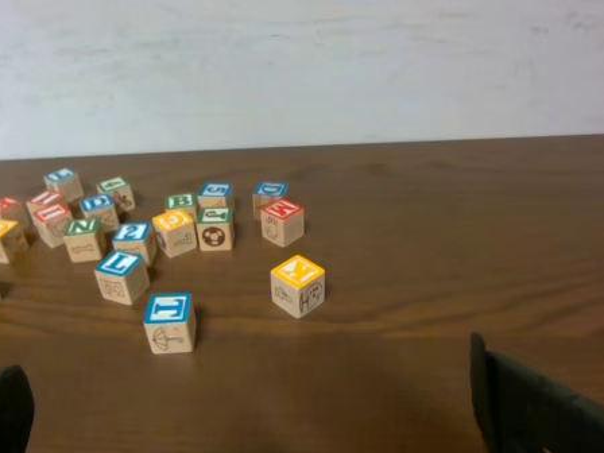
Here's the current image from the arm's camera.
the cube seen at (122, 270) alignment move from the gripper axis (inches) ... left 3.8, down 3.7
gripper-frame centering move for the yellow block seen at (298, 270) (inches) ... right 1.6, down 3.4
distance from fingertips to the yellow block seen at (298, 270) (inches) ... 9.4
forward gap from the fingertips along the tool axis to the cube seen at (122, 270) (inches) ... 9.2
